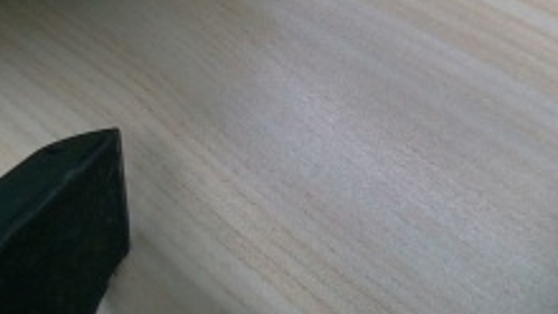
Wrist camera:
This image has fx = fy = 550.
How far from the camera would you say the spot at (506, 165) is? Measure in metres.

0.103 metres.

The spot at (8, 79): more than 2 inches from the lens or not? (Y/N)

Y.

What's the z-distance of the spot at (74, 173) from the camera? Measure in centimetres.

7.1 centimetres.

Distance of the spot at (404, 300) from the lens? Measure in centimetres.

9.6 centimetres.

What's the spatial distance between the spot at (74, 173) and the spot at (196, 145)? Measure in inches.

1.6 inches.

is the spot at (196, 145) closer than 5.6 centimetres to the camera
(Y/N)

N.

